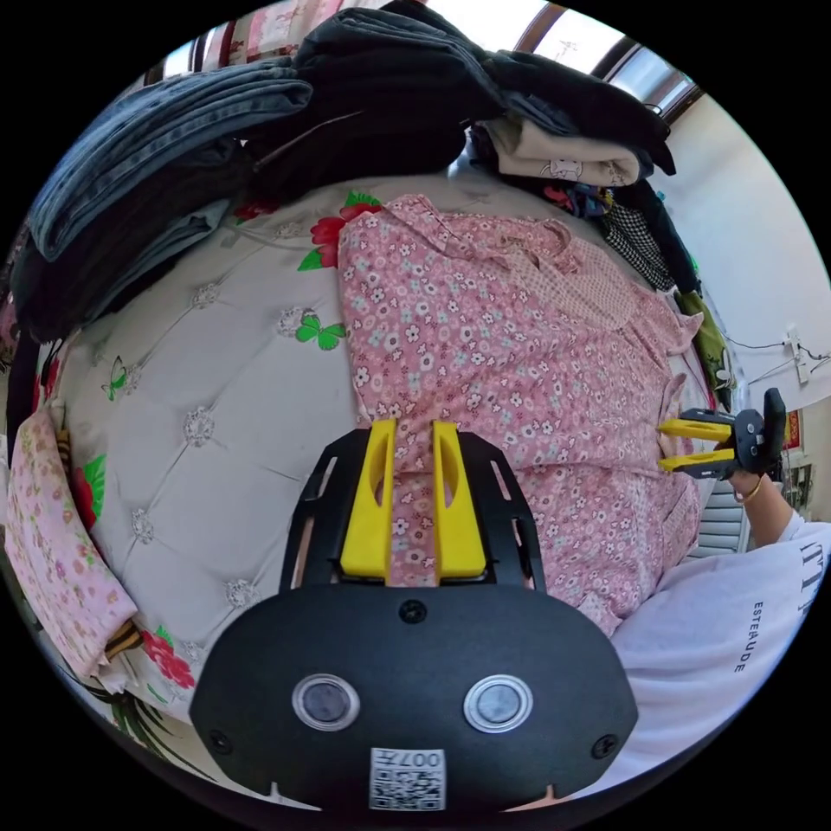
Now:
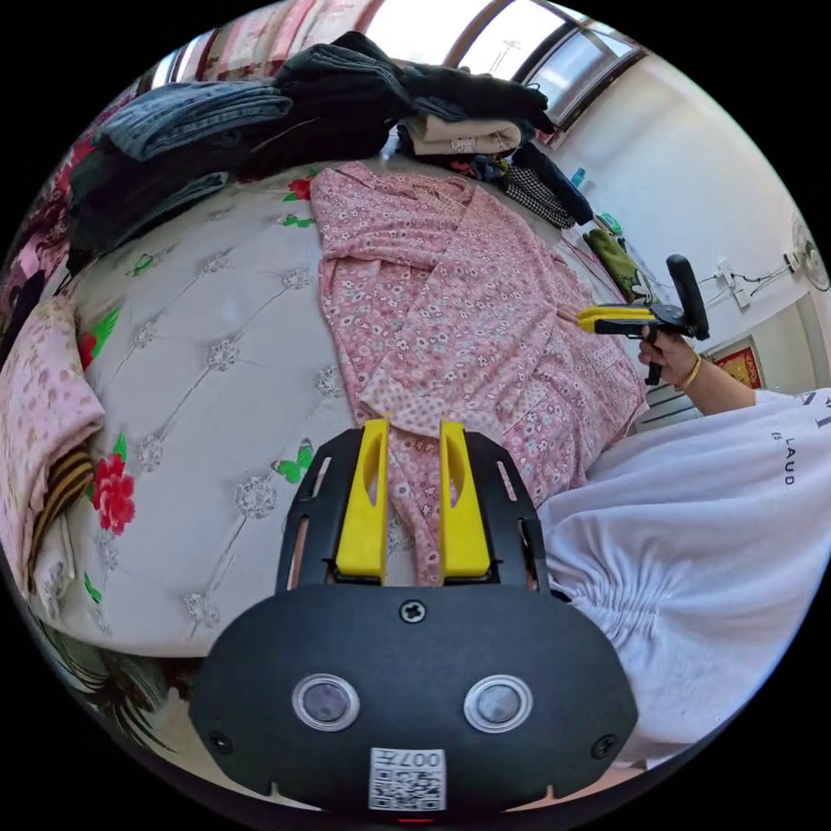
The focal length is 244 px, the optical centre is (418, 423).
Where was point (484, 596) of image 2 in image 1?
on the gripper
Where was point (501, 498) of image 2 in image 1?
on the gripper
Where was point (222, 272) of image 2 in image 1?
[209, 448]
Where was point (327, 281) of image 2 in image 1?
hidden
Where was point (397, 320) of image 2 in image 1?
hidden
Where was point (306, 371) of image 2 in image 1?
hidden
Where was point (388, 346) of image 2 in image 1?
hidden
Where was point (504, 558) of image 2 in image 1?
on the gripper
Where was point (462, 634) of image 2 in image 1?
on the gripper
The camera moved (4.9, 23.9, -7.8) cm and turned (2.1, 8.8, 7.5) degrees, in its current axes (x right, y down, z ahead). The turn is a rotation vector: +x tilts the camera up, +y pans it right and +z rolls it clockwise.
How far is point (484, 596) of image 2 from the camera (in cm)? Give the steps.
Match in image 1: it moves with the camera, so can't triangulate
Depth ≈ 4.9 cm
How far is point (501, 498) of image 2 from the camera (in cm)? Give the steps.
Match in image 1: it moves with the camera, so can't triangulate
Depth ≈ 8.1 cm
